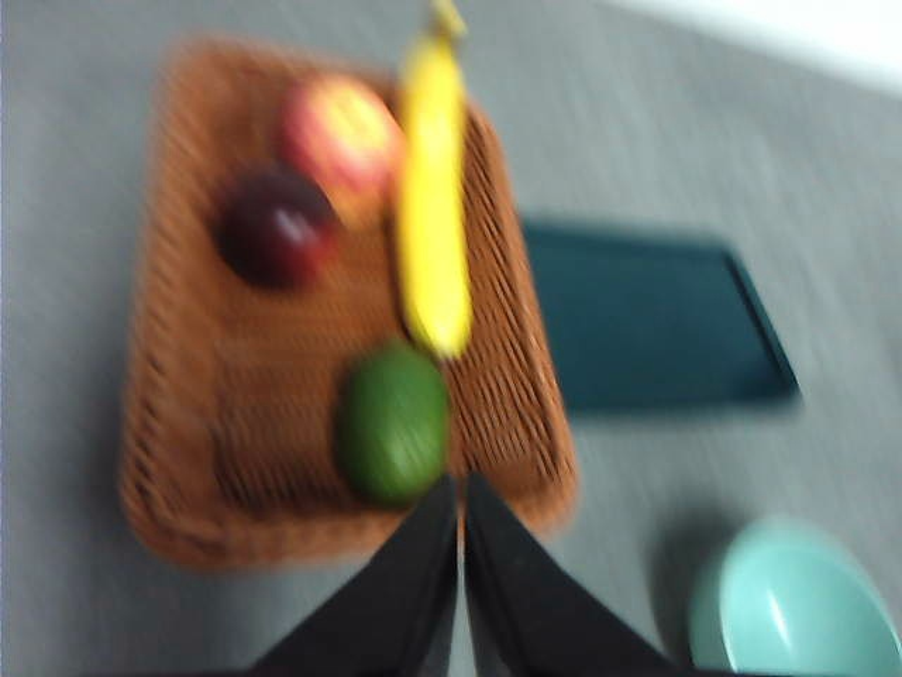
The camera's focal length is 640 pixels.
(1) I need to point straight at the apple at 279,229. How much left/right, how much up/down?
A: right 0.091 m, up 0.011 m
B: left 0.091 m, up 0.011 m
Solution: B
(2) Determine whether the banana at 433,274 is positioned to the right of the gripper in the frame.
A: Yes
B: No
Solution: B
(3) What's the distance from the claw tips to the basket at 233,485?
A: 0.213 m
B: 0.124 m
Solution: A
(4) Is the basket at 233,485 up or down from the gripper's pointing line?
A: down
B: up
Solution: A
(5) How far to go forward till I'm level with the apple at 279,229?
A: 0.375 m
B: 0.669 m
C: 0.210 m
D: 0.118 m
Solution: C
